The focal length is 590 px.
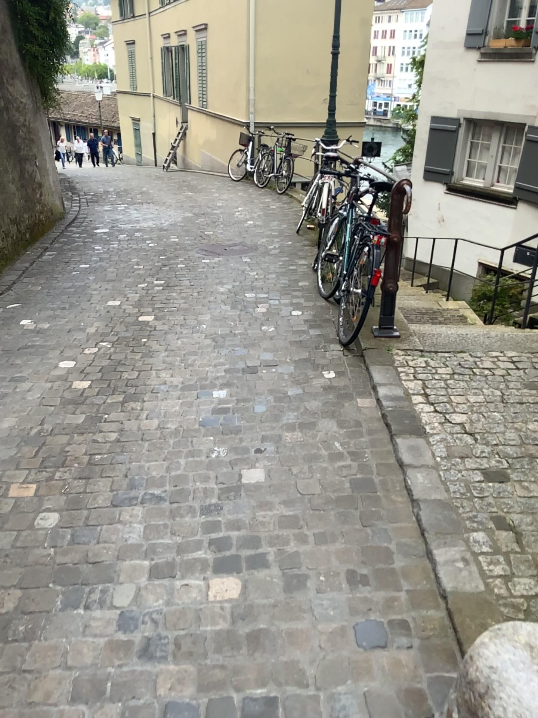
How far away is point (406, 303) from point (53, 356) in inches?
105

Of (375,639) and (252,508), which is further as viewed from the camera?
(252,508)

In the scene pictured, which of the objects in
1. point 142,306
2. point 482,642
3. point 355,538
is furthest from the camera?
point 142,306

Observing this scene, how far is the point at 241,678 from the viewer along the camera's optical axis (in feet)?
5.21

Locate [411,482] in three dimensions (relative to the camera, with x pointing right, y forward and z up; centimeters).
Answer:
(57, 235, -52)

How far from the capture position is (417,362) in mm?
3406

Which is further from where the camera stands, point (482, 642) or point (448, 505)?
point (448, 505)

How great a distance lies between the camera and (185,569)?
6.43 feet

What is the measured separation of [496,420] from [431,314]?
1.74m

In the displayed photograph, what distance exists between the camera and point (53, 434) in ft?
9.22

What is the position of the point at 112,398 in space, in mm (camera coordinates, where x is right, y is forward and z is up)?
(-828, 3156, -250)

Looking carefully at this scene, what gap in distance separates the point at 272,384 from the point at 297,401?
24cm

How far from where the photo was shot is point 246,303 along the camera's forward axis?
184 inches

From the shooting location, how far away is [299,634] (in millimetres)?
1714

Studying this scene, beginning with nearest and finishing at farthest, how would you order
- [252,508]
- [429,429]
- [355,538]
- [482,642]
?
[482,642], [355,538], [252,508], [429,429]

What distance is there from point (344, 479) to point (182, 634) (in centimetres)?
94

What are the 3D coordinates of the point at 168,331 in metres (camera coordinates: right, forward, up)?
(-0.69, 4.09, 0.14)

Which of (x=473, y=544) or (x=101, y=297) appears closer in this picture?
(x=473, y=544)

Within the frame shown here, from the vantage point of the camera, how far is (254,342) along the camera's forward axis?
12.7 feet

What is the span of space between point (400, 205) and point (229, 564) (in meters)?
2.32

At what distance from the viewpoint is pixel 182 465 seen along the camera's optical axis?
8.37 ft

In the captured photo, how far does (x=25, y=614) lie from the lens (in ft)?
5.92

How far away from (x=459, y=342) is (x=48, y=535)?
8.66 feet
